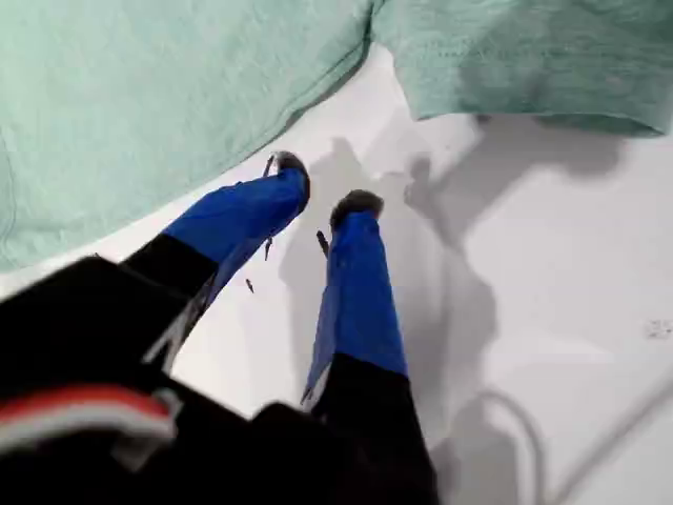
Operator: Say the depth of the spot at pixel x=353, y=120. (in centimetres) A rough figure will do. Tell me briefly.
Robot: Seen from the camera, the spot at pixel x=353, y=120 lies at a depth of 20 cm.
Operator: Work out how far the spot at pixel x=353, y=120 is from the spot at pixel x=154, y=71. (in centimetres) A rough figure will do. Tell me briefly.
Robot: distance from the spot at pixel x=353, y=120 to the spot at pixel x=154, y=71 is roughly 10 cm
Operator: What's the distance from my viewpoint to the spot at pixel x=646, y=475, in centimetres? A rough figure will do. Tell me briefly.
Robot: Along the camera's viewing axis, the spot at pixel x=646, y=475 is 18 cm out.
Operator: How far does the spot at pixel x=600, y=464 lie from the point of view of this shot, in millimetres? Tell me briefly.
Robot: In camera coordinates, the spot at pixel x=600, y=464 has a depth of 183 mm.
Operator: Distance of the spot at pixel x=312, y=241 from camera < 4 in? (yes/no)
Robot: No.
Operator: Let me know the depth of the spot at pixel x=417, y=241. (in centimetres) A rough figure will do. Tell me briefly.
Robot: From where the picture was taken, the spot at pixel x=417, y=241 is about 19 cm away.
